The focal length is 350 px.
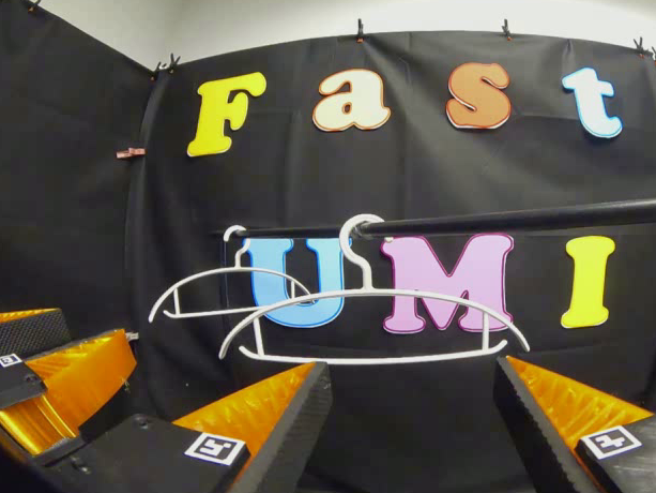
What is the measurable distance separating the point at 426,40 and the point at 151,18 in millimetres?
1424

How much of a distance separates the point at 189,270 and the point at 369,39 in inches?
40.48

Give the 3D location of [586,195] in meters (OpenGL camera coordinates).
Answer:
(0.730, 0.150, -0.764)

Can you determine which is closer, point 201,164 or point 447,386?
point 447,386

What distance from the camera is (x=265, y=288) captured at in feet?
3.16

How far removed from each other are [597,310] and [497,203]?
1.515 feet

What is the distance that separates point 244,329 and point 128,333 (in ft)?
1.45

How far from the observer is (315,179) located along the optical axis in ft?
3.12

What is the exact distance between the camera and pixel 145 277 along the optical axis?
3.411ft

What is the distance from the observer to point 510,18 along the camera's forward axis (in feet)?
3.18

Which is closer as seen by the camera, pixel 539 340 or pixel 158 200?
pixel 539 340

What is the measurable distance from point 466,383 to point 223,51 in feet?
5.28

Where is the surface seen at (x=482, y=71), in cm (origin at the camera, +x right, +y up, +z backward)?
(45.8, 61.9, -85.8)

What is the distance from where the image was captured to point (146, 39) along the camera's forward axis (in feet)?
4.08

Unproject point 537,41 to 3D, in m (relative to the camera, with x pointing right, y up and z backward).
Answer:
(0.696, 0.813, -0.825)

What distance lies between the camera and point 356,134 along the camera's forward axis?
0.93 metres

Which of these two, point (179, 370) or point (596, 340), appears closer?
point (596, 340)

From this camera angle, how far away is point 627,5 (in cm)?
81.5

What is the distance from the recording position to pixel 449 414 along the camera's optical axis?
0.84 metres

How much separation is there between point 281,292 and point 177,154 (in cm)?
62.2

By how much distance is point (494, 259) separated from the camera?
0.81m
